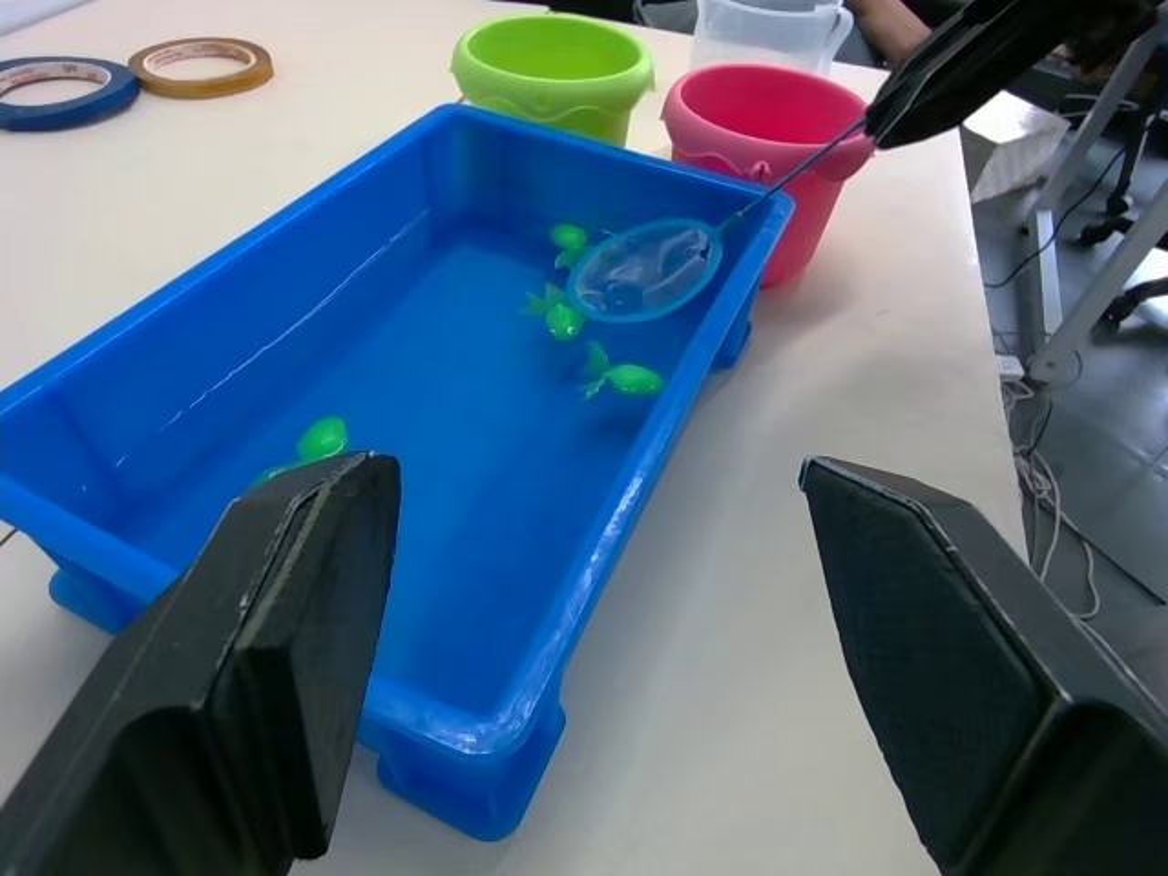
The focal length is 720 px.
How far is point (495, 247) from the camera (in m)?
0.376
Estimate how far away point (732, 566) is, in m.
0.252
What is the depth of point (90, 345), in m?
0.211
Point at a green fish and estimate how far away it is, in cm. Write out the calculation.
Location: (630, 378)
Opposite edges: (586, 369), (648, 369)
Size in pixels = 648 - 586 = 62 px
True size ≈ 2.7 cm
Depth = focal length · true size / size in pixels = 720 · 2.7 / 62 = 31.4 cm
